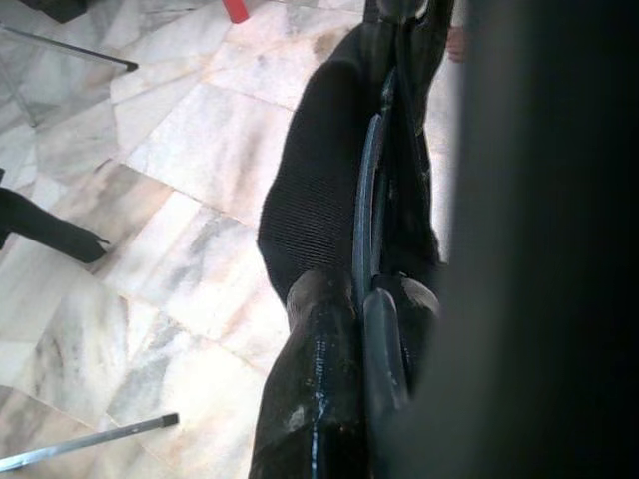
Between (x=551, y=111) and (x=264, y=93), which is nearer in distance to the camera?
(x=551, y=111)

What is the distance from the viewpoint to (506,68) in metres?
0.062

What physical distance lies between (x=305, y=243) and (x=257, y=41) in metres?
1.200

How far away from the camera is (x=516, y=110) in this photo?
2.47 inches

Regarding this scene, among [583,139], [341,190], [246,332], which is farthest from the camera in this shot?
[246,332]

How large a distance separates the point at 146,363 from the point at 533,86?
1.029 meters

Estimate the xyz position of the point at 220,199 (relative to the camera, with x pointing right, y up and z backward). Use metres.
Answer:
(-0.259, 0.103, -1.022)

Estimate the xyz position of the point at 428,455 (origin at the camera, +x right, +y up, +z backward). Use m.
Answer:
(0.018, -0.037, -0.069)

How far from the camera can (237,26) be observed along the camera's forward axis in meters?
1.196

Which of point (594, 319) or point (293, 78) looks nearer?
point (594, 319)

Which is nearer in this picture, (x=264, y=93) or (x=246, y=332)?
(x=246, y=332)

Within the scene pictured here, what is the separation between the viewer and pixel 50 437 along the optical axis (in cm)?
95.6

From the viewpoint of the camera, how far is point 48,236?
0.888 metres

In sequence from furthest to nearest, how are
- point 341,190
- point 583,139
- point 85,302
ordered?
point 85,302, point 341,190, point 583,139

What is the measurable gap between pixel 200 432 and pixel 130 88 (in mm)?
1025

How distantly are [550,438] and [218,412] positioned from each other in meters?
0.894

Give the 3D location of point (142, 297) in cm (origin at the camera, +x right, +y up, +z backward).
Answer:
(-44.5, -14.2, -99.6)

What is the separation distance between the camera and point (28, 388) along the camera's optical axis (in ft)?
3.339

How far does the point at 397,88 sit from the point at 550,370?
97mm

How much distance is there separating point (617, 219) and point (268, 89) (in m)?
1.120

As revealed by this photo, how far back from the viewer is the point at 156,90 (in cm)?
121.7

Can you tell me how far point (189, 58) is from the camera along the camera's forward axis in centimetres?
121.7

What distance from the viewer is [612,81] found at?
5.9 centimetres
